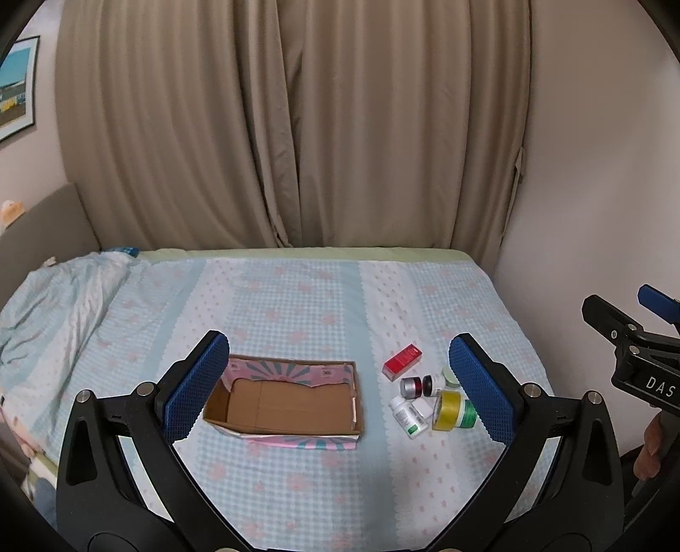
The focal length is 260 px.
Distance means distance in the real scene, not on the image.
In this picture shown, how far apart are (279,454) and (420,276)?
774mm

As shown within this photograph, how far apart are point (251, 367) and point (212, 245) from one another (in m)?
0.652

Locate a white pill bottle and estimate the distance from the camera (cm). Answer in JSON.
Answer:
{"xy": [409, 415], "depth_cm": 54.7}

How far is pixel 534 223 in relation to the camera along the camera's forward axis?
2.645 feet

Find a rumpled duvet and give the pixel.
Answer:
(55, 305)

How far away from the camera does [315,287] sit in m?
0.952

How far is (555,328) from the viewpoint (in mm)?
664

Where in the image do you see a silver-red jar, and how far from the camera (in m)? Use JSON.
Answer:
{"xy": [411, 387], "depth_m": 0.576}

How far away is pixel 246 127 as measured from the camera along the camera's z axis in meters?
0.775

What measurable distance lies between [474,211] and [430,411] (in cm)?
81.8

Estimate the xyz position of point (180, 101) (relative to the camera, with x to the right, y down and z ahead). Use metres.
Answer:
(-0.570, -0.593, 0.676)

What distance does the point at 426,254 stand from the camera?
41.62 inches

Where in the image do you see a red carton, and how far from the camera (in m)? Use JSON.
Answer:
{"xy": [403, 361], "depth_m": 0.636}

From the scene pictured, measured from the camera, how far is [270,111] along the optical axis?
30.01 inches

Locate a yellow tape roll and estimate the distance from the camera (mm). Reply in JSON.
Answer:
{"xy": [446, 409], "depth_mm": 492}

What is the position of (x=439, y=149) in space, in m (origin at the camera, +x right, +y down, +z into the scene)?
(0.372, -0.433, 0.852)

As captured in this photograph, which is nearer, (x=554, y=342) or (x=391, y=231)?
(x=554, y=342)

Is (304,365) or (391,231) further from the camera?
(391,231)

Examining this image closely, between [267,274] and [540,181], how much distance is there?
114.1 centimetres

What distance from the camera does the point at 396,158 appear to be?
86.3 centimetres

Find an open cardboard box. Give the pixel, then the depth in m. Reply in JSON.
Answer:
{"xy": [289, 403], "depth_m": 0.566}

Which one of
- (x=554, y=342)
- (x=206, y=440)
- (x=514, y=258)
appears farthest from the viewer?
(x=514, y=258)

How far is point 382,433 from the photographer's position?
1.744 ft
